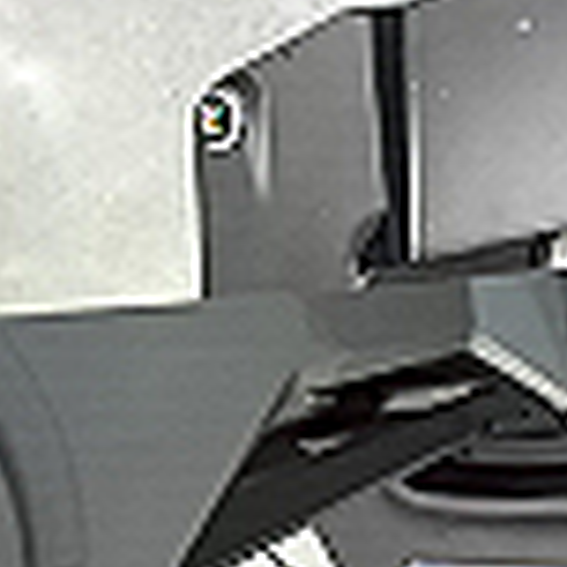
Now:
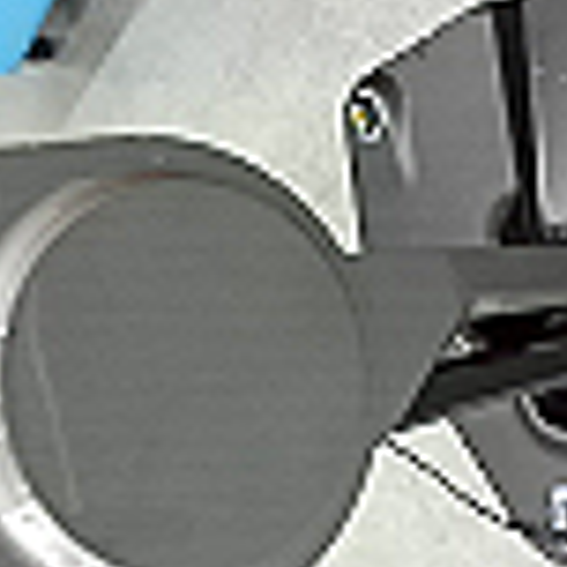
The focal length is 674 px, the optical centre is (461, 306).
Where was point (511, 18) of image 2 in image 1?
[390, 27]
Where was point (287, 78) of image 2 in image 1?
[148, 92]
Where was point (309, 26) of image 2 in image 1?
[178, 38]
